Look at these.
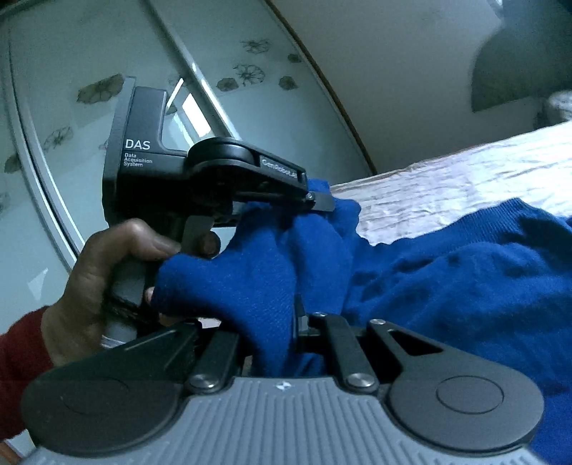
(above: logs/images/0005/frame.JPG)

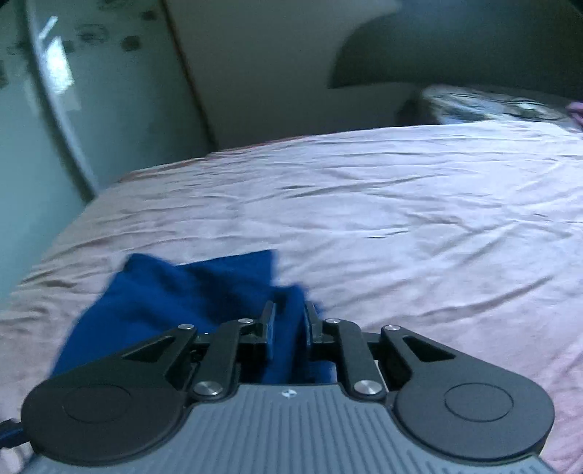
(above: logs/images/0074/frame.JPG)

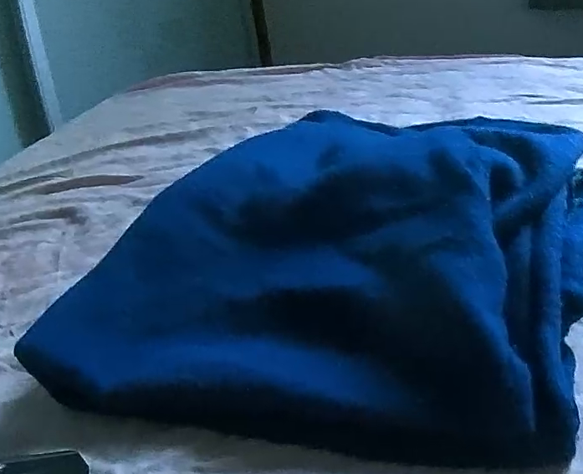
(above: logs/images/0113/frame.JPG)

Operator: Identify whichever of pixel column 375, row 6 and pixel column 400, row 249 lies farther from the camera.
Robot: pixel column 375, row 6
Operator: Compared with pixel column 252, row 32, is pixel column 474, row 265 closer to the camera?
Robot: Yes.
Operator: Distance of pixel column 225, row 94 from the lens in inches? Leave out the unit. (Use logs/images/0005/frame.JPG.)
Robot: 40
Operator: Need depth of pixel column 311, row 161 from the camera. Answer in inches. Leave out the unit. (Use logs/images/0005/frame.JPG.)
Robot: 51
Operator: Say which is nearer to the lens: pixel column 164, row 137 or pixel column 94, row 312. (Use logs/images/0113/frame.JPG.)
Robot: pixel column 94, row 312
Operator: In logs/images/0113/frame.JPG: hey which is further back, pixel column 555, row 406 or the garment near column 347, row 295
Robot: garment near column 347, row 295
